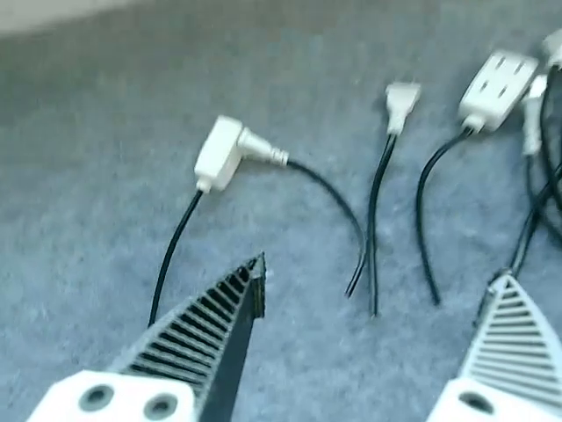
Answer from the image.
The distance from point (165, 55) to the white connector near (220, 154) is 16 cm.
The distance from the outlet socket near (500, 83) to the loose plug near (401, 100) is 6 cm.
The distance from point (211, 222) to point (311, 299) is 9 cm.
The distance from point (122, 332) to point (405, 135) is 24 cm.
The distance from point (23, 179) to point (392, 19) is 34 cm.
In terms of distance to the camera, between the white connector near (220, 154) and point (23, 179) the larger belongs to point (23, 179).
